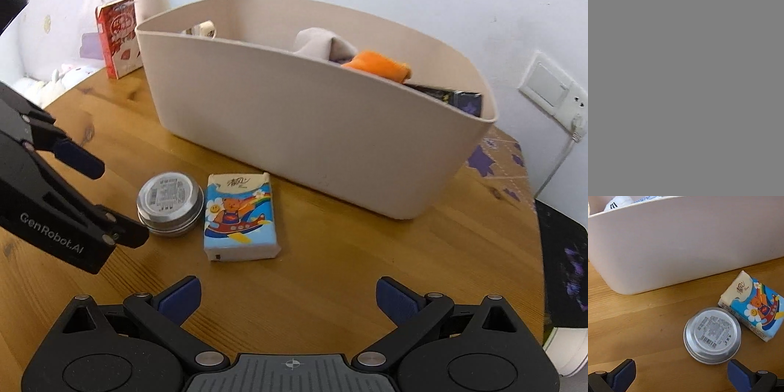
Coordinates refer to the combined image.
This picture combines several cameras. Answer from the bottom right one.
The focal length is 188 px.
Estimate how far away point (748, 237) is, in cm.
15.6
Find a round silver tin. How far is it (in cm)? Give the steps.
Position in the image: (712, 334)
Endpoints: (689, 353), (736, 319)
Size in the image = √((736 − 689)² + (353 − 319)²) = 58 px
Physical size ≈ 5.5 cm
Distance = focal length × physical size ÷ size in the image = 188 × 5.5 ÷ 58 = 17.8 cm
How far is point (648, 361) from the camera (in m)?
0.180
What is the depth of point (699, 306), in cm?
20.1
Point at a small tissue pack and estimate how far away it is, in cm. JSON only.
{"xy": [755, 306], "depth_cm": 17.6}
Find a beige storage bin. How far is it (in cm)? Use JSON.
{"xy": [683, 237], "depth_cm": 13.9}
